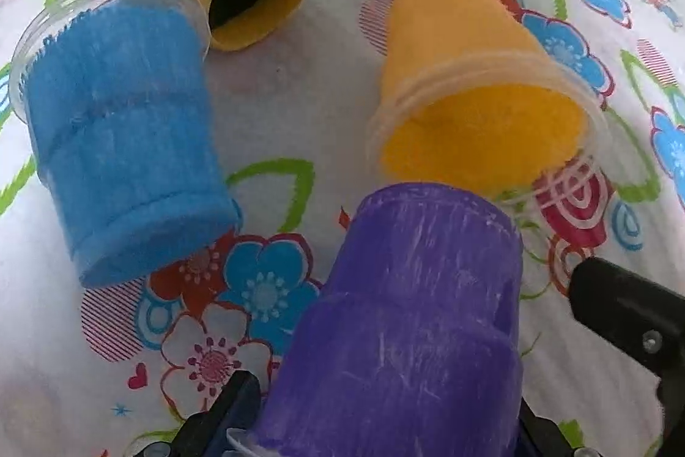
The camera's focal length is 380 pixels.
Prompt: To slide the blue cup at (x=108, y=81) until it touches the orange cup at (x=448, y=92), which way, right or left, must the blue cup at (x=108, y=81) be pushed as seen in the image?
Response: right

Prompt: Exchanging the purple cup at (x=434, y=245) with the blue cup at (x=108, y=81), does the purple cup at (x=434, y=245) travel toward the image's right or left side?
Response: left

Prompt: Moving sideways at a steady speed, the orange cup at (x=448, y=92) would exit the picture quickest by heading which way, right or left?
Response: right

